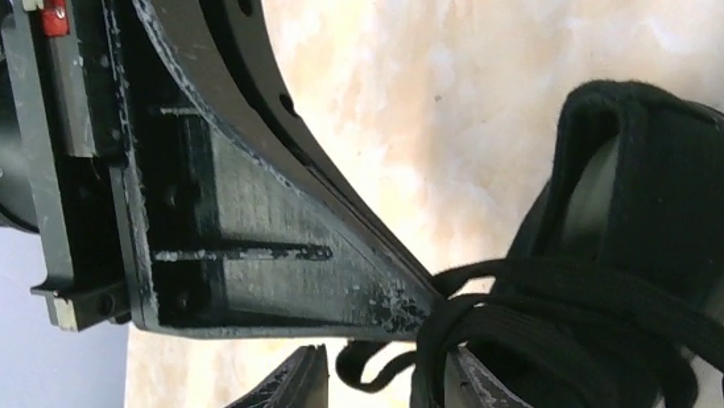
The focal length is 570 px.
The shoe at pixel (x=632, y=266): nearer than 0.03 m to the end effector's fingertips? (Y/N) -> N.
